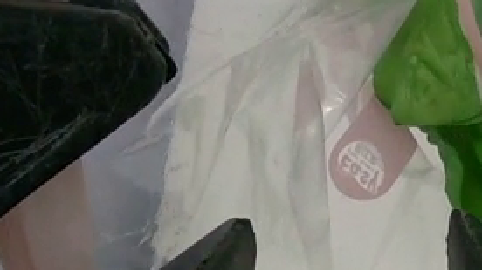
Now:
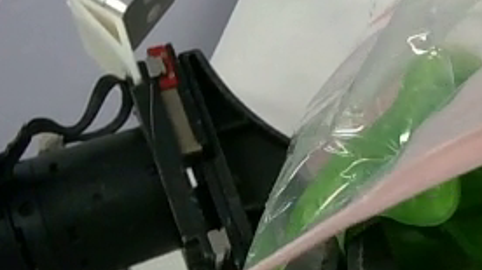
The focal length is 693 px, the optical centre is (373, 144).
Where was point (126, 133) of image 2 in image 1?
moved
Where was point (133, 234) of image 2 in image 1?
moved
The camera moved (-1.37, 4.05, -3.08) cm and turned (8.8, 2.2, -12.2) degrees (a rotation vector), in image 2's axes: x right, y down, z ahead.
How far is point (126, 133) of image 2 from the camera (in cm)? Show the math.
In image 1: it moved, so can't triangulate
Depth ≈ 28.3 cm
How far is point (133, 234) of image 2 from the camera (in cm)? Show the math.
In image 1: it moved, so can't triangulate
Depth ≈ 27.3 cm
